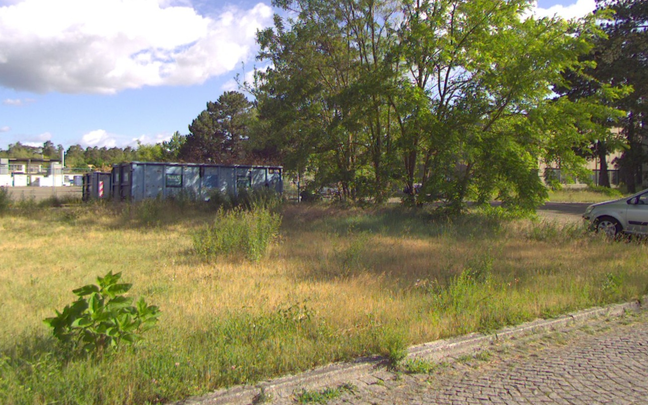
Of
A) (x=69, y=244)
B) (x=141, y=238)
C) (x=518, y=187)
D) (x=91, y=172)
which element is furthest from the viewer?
(x=91, y=172)

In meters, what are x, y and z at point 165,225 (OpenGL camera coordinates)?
(-4.15, -0.60, -12.71)

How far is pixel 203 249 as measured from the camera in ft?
27.5

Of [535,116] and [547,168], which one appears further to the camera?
[547,168]

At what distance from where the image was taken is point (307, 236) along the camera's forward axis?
36.8ft

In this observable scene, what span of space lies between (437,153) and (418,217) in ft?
5.65

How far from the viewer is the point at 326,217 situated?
13748 millimetres

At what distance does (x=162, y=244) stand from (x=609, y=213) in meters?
10.6

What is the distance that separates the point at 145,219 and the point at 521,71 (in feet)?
34.3

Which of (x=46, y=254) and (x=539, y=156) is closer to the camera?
(x=46, y=254)

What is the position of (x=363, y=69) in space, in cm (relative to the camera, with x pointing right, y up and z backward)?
(127, 420, -1631)

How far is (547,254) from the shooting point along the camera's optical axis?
9692 mm

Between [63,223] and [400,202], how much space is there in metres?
10.3

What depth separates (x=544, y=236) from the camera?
12039 mm

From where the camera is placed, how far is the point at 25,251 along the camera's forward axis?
8.72m

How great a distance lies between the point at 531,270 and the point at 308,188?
11.5m

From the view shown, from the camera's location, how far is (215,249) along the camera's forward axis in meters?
8.62

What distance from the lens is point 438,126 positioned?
13267 millimetres

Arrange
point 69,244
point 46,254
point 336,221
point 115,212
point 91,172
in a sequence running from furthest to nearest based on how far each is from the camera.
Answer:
point 91,172 → point 115,212 → point 336,221 → point 69,244 → point 46,254

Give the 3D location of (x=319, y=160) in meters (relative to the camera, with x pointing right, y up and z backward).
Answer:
(-0.19, 1.49, -18.08)

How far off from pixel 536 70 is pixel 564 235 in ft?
12.4

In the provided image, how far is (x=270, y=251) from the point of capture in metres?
9.01
